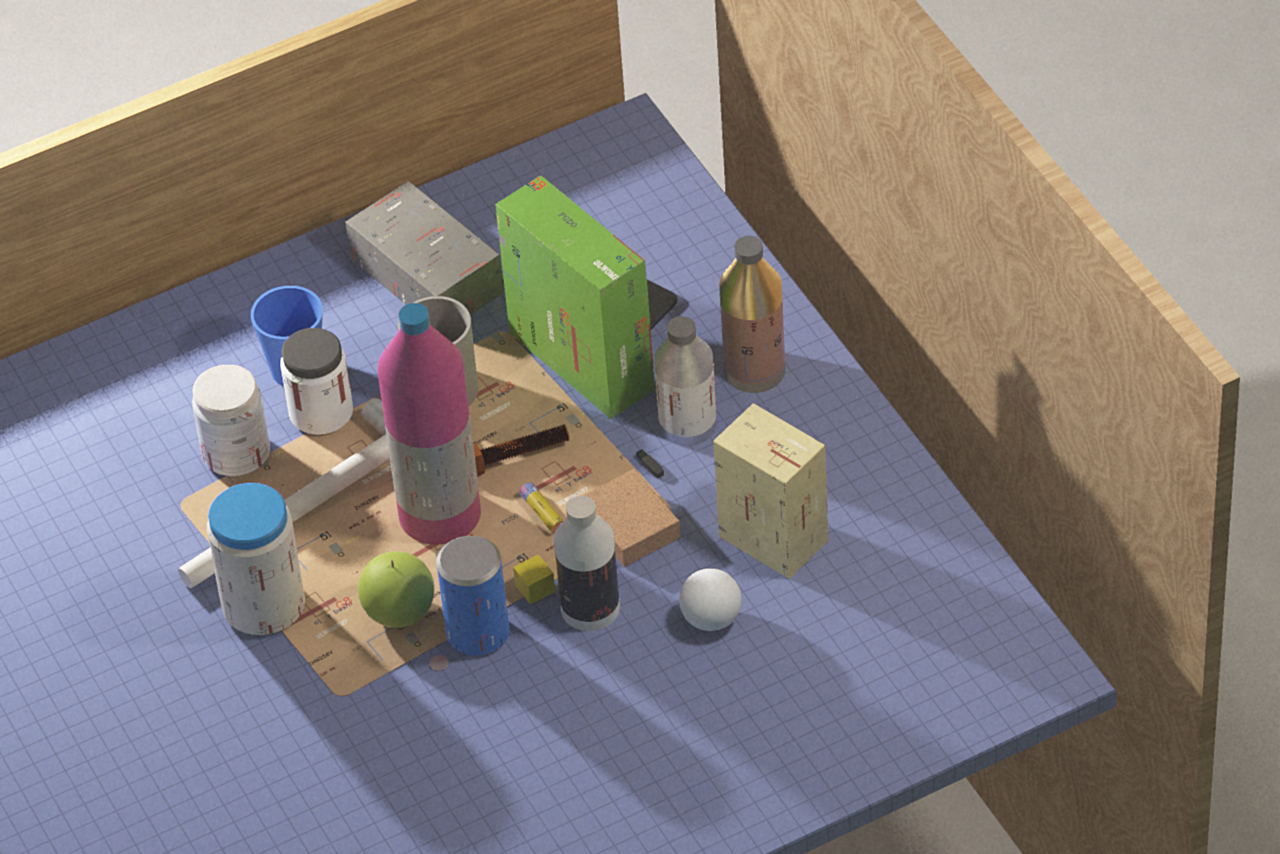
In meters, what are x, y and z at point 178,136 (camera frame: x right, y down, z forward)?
(-0.509, -0.321, 5.035)

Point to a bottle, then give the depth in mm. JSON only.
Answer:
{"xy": [428, 431], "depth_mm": 4668}

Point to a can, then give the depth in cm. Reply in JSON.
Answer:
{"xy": [473, 595], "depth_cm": 462.3}

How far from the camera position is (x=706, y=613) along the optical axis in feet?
15.306

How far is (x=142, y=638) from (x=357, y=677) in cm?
23.5

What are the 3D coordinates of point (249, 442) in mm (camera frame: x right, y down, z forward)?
(-415, 16, 4843)

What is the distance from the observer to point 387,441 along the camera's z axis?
4.868 meters

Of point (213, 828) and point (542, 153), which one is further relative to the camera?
point (542, 153)

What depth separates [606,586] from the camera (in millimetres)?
4674

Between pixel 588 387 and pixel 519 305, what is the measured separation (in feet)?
0.393

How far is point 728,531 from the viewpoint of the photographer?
4.770 m

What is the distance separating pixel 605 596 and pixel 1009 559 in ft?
1.401

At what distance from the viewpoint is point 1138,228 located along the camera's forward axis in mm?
6079

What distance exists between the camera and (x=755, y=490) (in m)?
4.681

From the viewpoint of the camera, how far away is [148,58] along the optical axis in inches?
251.78

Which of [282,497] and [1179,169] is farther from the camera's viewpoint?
[1179,169]

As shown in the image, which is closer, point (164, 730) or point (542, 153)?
point (164, 730)

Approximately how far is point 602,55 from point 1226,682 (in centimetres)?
110.0

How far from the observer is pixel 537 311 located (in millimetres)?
4906
